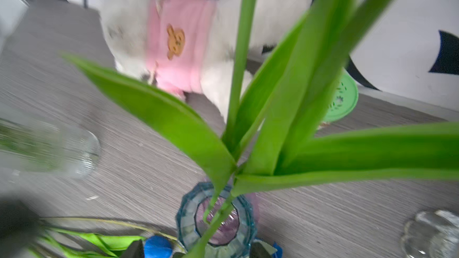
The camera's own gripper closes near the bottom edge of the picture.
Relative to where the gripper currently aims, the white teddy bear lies 5.0 cm left and 11.2 cm up.
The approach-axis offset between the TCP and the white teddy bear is 22.7 cm.
